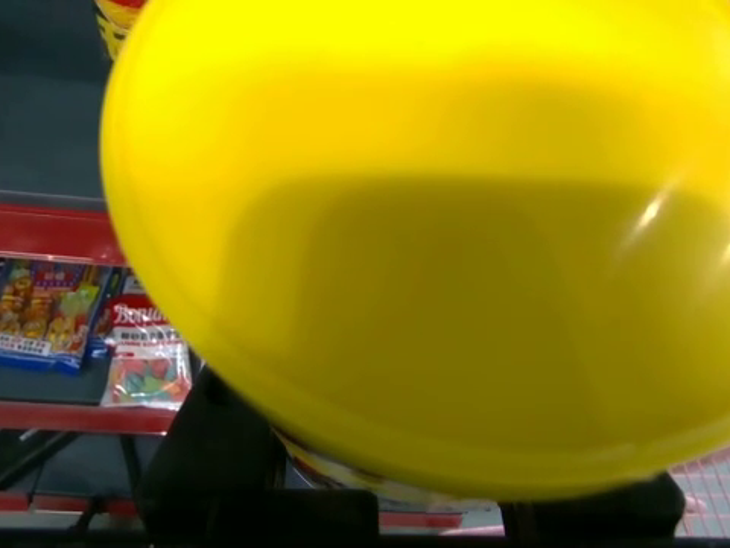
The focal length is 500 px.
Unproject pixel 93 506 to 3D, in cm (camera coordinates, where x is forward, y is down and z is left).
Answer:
(95.2, 45.8, 53.6)

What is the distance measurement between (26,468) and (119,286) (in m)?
0.511

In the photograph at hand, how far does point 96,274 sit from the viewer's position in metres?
0.741

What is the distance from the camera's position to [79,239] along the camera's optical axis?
0.340 metres

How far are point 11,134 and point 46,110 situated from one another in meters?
0.036

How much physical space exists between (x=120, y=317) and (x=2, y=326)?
0.161m

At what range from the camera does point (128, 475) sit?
980 mm

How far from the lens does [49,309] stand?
69.9cm

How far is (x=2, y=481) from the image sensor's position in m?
0.926

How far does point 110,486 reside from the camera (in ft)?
3.174

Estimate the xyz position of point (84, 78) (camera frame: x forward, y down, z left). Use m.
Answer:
(0.424, -0.172, 0.247)

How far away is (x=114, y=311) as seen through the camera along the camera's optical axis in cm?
70.8

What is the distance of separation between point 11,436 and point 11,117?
82.4cm

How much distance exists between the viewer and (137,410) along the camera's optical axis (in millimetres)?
674

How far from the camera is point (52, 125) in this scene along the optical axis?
0.384 meters

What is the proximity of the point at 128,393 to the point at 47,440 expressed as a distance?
45.2cm

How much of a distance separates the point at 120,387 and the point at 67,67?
16.85 inches

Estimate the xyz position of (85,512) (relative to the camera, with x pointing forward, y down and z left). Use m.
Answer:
(0.949, 0.469, 0.550)
